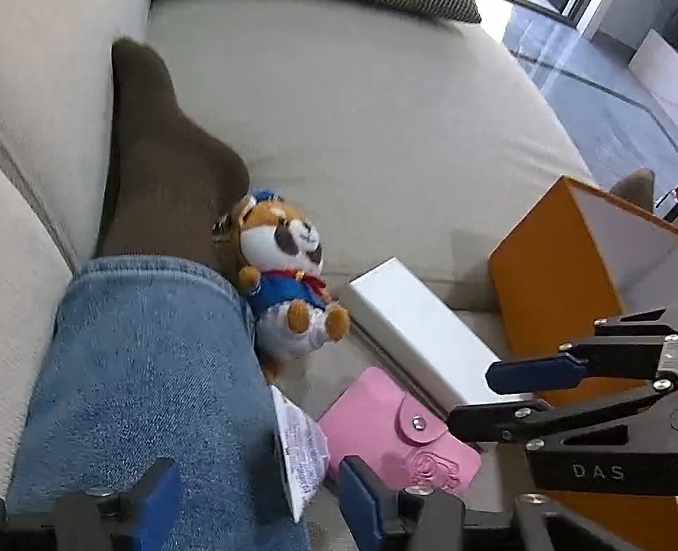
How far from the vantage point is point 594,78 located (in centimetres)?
207.7

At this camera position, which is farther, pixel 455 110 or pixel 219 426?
pixel 455 110

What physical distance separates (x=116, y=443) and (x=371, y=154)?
0.388 metres

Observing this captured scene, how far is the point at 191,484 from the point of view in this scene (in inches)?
7.50

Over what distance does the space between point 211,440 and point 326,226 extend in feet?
0.821

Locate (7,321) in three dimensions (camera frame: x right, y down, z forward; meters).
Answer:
(-0.159, 0.019, 0.219)

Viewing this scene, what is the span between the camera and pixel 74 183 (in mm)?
334

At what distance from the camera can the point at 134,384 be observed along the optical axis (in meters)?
0.217

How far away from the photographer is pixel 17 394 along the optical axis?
0.209 metres

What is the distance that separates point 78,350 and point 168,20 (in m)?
0.513

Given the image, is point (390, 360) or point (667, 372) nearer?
point (667, 372)

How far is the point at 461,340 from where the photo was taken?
37.4cm

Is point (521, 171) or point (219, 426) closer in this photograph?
point (219, 426)

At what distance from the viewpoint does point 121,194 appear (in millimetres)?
361

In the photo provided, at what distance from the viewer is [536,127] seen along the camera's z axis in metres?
0.680

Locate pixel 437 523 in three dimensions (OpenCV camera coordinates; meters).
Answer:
(0.019, 0.044, 0.089)

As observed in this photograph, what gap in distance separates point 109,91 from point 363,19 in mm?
424

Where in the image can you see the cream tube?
[299,459]
